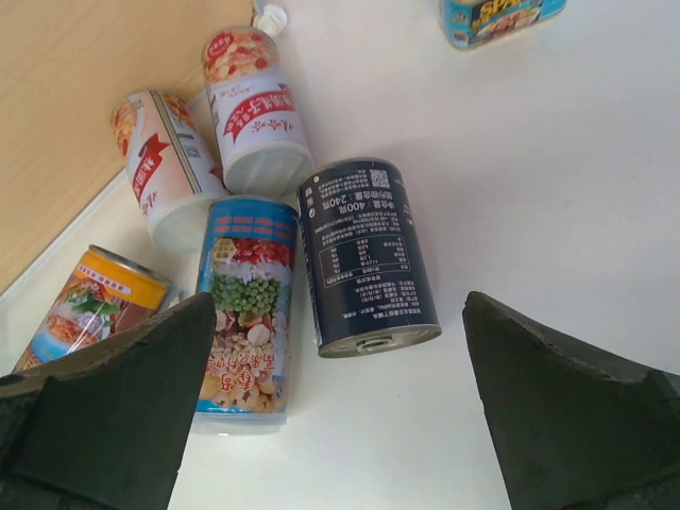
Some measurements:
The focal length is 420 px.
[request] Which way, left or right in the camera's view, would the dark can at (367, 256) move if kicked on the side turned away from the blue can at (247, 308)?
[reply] Left
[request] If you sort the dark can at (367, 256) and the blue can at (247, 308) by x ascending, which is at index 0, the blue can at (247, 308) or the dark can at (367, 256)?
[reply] The blue can
